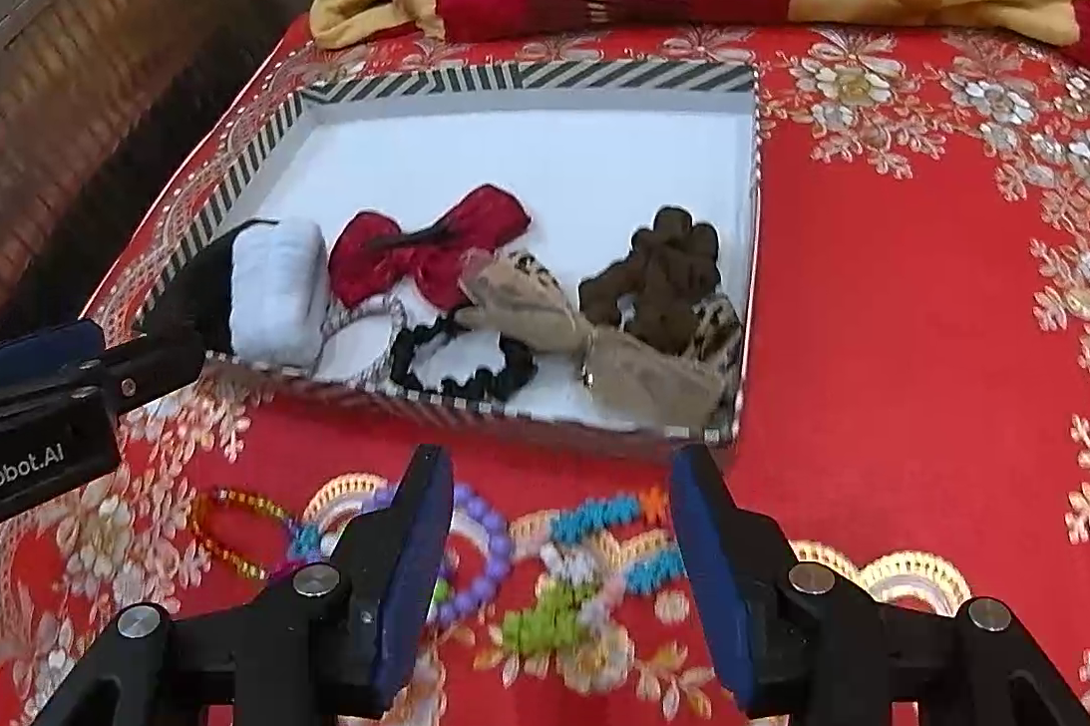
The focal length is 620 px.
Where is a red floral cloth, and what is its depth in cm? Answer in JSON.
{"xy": [1030, 379], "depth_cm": 21.0}
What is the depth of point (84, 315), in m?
0.388
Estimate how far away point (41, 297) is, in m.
0.433
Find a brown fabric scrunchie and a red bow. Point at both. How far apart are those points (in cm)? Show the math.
Brown fabric scrunchie: pixel (670, 266), depth ≈ 25.6 cm
Red bow: pixel (371, 257), depth ≈ 31.1 cm
Gap in the image plane ≈ 14.4 cm
Depth gap = 31.1 − 25.6 = 5.5 cm
Total distance = √(gap in the image plane² + depth gap²) = √(14.4² + 5.5²) = 15.4 cm
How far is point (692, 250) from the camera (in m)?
0.266
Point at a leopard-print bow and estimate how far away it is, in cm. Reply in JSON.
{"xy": [515, 293], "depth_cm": 25.0}
